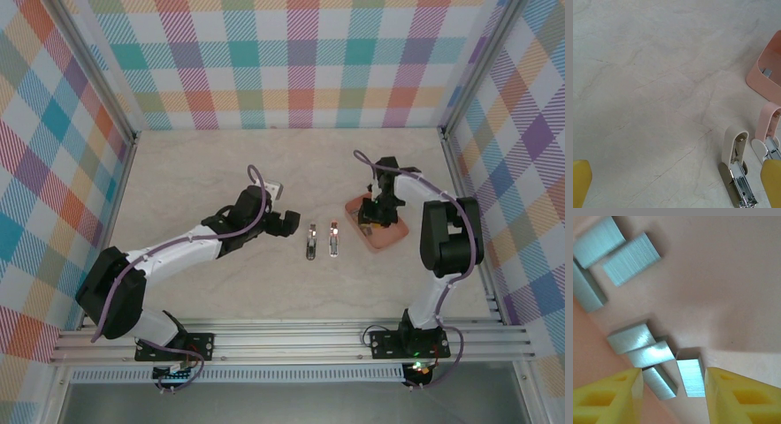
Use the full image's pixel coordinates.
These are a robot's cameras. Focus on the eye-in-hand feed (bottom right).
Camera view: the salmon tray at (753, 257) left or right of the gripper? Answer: right
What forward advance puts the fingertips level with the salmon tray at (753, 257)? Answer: approximately 0.018 m
